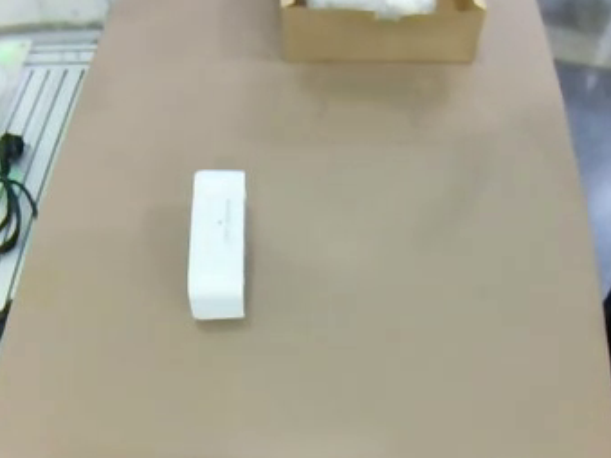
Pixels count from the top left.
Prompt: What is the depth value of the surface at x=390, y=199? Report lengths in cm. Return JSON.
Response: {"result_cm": 68.7}

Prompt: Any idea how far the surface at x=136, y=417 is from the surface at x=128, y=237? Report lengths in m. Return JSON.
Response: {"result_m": 0.192}

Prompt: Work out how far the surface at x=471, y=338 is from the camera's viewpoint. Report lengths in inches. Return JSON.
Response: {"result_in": 23.7}

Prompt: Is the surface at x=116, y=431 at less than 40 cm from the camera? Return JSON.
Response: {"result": false}

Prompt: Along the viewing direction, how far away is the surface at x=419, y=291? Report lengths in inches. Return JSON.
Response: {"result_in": 24.7}

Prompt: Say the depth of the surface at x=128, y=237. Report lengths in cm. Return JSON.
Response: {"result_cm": 65.8}

